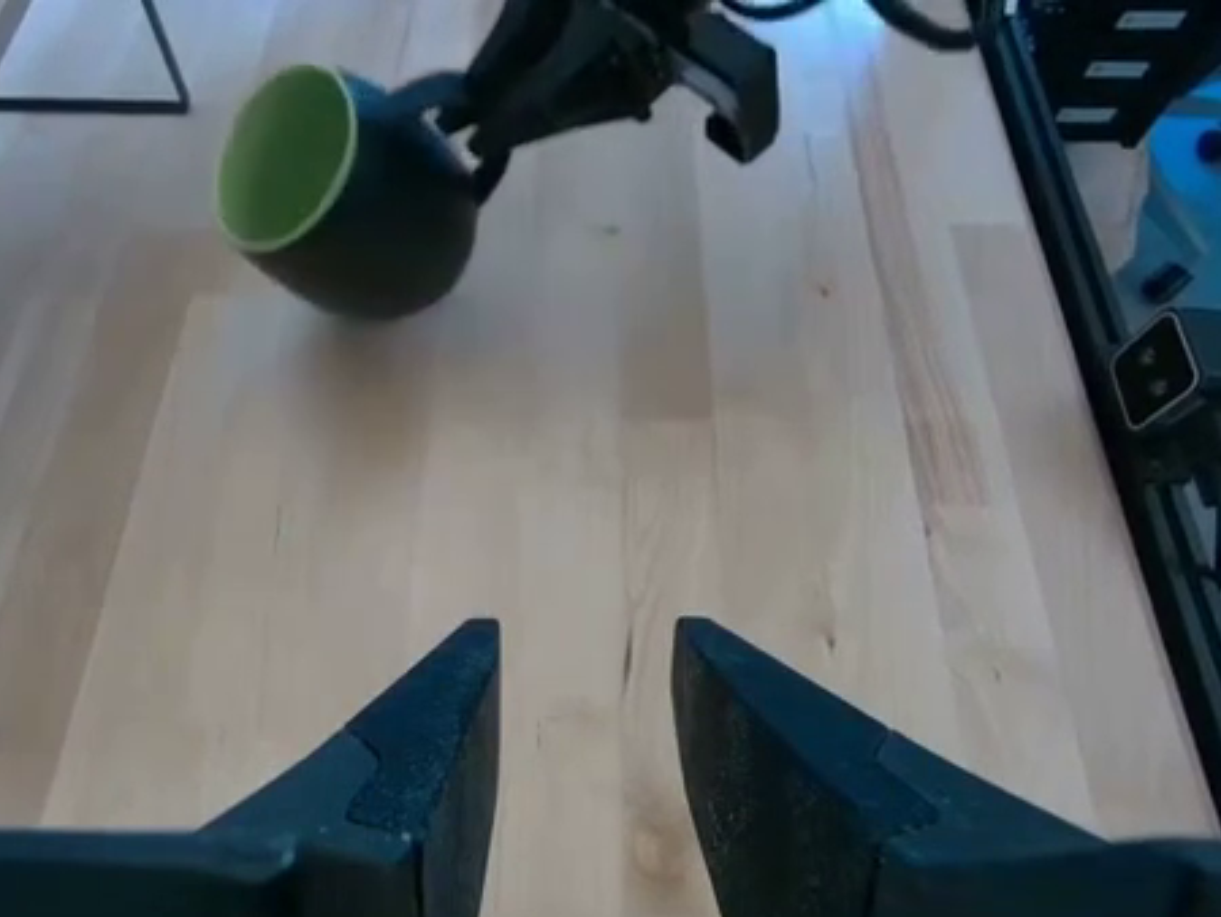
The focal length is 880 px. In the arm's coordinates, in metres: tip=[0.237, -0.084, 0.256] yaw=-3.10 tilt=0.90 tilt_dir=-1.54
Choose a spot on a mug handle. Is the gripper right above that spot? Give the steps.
Mug handle: at (435, 93)
Spot straight below the gripper: (522, 909)
Gap right in the image ≈ -0.037 m
Gap up in the image ≈ 0.302 m
Image right, in the arm's axes = (cos(yaw), sin(yaw)) = (cos(-3.10), sin(-3.10)) = (-0.999, -0.042)
Image up, in the arm's axes = (-sin(yaw), cos(yaw)) = (0.042, -0.999)
Move = gap right × image right + gap up × image up = -0.037 × (-0.999, -0.042) + 0.302 × (0.042, -0.999) = (0.050, -0.300) m
New position = tip + move = (0.237, -0.084) + (0.050, -0.300) = (0.287, -0.384) m
Distance to move = √(0.050² + (-0.300)²) = 0.304 m
Lined up (within 0.02 m)? 0.304 ≥ 0.02, so no
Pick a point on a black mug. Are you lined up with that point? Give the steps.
Black mug: at (351, 193)
Spot straight below the gripper: (522, 909)
Gap right in the image ≈ -0.069 m
Gap up in the image ≈ 0.247 m
Image right, in the arm's axes = (cos(yaw), sin(yaw)) = (cos(-3.10), sin(-3.10)) = (-0.999, -0.042)
Image up, in the arm's axes = (-sin(yaw), cos(yaw)) = (0.042, -0.999)
Move = gap right × image right + gap up × image up = -0.069 × (-0.999, -0.042) + 0.247 × (0.042, -0.999) = (0.079, -0.244) m
New position = tip + move = (0.237, -0.084) + (0.079, -0.244) = (0.316, -0.328) m
Distance to move = √(0.079² + (-0.244)²) = 0.256 m
Lined up (within 0.02 m)? 0.256 ≥ 0.02, so no
